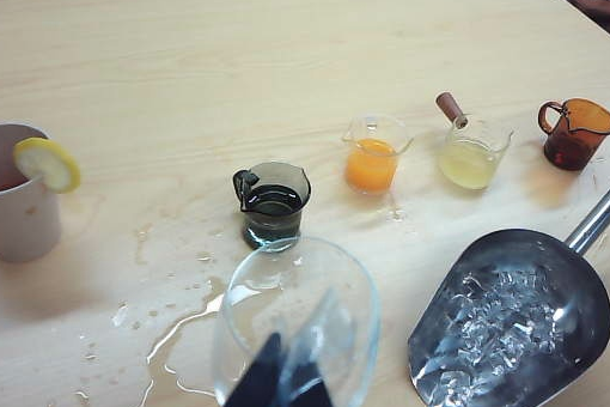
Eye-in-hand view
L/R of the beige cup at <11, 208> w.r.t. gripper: left
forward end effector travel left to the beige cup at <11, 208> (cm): 24.8
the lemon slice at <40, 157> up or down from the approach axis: down
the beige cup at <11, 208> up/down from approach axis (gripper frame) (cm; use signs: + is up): -15.3
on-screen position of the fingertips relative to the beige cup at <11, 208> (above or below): below
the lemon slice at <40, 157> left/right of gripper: left
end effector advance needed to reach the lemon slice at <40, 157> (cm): 26.0
